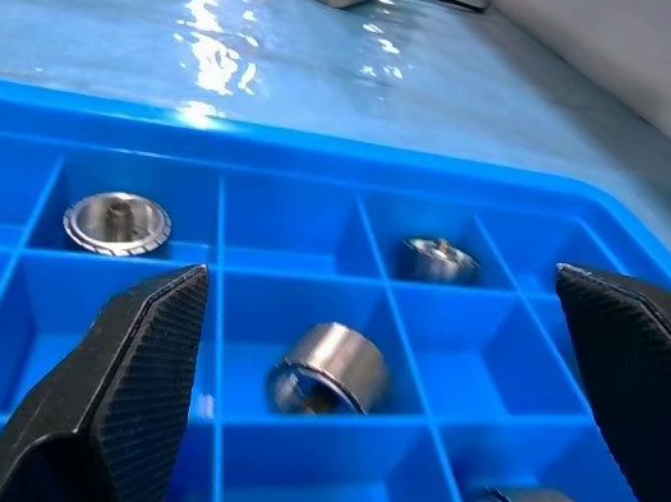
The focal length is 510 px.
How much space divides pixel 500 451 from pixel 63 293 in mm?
135

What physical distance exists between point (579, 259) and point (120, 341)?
20.8 centimetres

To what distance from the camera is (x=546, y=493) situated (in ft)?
0.449

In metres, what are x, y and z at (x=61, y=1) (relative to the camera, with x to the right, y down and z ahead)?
(-0.201, -0.184, 0.357)

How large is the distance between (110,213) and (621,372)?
0.487ft

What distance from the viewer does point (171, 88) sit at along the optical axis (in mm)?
296

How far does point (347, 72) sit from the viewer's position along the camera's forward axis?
0.403m

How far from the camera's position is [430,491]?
13.2 cm

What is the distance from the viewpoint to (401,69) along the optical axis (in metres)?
0.450

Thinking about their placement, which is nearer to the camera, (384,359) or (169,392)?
(169,392)

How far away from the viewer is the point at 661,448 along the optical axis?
0.072 metres

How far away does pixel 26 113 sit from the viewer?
0.151 meters

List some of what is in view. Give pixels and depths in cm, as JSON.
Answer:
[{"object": "roller", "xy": [330, 371], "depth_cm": 13.8}]

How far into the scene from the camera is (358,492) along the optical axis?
0.488 ft

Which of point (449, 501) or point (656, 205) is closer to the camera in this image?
point (449, 501)

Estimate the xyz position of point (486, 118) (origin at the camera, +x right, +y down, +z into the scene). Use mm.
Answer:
(125, -109, 414)

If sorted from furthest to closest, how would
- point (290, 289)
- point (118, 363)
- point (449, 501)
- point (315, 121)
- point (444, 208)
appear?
point (315, 121) > point (444, 208) > point (290, 289) > point (449, 501) > point (118, 363)

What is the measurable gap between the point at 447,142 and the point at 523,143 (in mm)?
80
